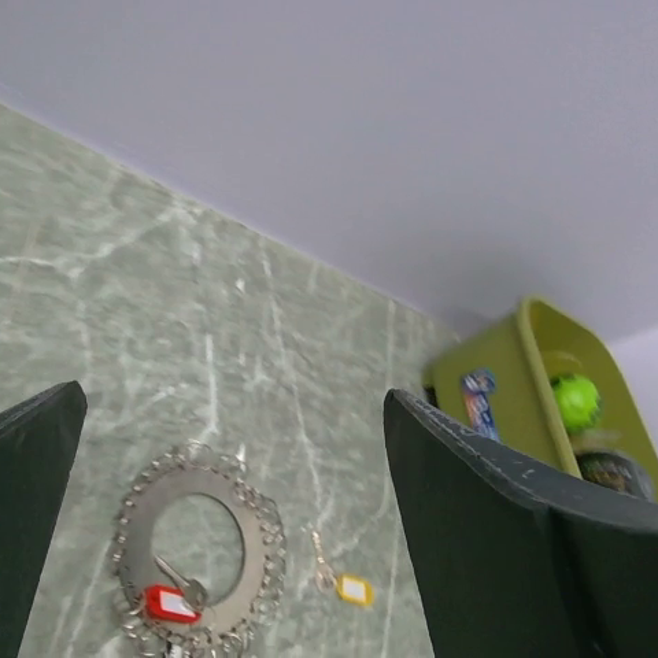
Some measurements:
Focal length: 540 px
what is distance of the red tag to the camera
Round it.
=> Approx. 0.38 m
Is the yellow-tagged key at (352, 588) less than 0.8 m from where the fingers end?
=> Yes
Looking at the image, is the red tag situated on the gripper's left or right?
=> Left
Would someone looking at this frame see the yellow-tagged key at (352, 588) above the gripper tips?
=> No
